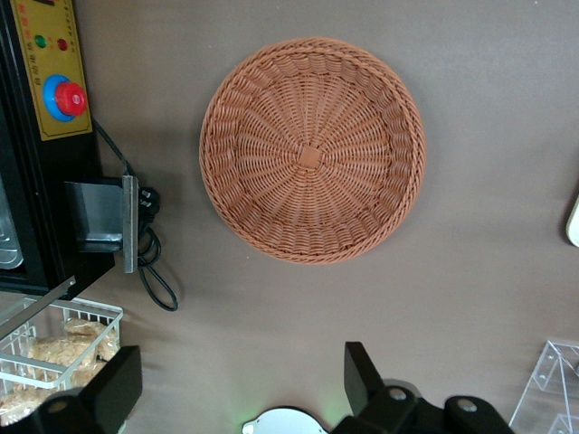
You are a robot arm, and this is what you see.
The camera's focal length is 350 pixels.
Prompt: check: width of the basket at pixel x=312, y=149 < 200 millimetres?
A: Yes B: No
Response: B

